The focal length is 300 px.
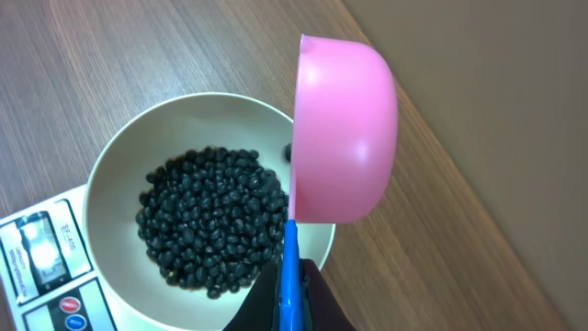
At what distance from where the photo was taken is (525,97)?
30.0 cm

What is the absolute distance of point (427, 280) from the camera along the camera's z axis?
328 mm

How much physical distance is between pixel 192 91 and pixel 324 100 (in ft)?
0.899

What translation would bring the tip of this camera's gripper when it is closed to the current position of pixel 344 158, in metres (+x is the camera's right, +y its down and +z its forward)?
(0.019, -0.037, 0.013)

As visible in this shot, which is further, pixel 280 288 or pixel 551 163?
pixel 551 163

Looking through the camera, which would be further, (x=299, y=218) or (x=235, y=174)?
(x=235, y=174)

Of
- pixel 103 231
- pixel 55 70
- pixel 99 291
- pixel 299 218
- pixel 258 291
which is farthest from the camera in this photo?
pixel 55 70

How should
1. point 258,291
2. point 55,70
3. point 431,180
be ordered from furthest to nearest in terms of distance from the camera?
point 431,180, point 55,70, point 258,291

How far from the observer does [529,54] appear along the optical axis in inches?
11.16

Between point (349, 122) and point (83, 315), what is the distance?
0.841 ft

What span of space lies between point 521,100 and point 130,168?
14.76 inches

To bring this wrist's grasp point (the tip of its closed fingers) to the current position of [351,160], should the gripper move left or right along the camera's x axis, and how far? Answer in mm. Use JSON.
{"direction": "right", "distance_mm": 22}

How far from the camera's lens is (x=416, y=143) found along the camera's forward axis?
391 millimetres

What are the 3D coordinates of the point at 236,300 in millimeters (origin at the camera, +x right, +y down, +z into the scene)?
(-42, 104, 228)

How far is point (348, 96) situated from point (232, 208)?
172 millimetres

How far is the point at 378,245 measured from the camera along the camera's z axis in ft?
1.077

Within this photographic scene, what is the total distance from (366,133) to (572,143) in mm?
299

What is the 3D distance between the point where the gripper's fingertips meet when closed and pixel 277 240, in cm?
16.4

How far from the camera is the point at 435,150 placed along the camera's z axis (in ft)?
1.295

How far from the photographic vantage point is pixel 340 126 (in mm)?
106

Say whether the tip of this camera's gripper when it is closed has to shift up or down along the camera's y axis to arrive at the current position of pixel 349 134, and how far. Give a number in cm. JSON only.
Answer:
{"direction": "up", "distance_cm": 4.6}

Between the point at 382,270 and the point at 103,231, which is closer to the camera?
the point at 103,231

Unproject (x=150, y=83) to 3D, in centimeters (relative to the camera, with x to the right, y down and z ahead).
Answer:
(-15.9, -9.2, 33.4)

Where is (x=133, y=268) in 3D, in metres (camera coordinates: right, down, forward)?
(-0.111, 0.073, 0.209)

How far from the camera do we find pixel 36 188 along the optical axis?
27.0 cm

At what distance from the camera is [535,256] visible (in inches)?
14.00

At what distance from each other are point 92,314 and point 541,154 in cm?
44.3
